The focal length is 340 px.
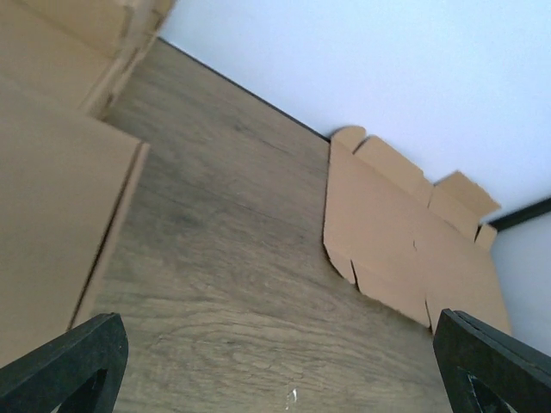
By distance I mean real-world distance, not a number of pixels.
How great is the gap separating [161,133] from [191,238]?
144 mm

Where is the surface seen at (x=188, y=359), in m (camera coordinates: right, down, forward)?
(-0.086, 0.143, 0.321)

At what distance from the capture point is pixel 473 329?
78mm

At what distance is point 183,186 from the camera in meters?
0.41

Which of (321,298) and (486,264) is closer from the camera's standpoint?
(321,298)

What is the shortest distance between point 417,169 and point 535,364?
725mm

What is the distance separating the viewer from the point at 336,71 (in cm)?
57.4

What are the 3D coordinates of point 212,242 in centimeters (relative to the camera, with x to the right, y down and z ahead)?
(-7.8, 3.8, 39.6)

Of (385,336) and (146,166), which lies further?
(385,336)

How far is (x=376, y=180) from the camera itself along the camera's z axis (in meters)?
0.69

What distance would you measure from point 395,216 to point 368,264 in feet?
0.55

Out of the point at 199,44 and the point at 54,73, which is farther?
the point at 199,44

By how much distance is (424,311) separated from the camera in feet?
1.89

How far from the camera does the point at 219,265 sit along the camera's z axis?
1.273 feet

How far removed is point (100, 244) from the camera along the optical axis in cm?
20.1

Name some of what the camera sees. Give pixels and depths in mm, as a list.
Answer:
- paper box (387, 232): 627 mm

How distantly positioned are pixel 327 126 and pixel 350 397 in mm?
477

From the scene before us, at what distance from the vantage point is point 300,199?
0.53m
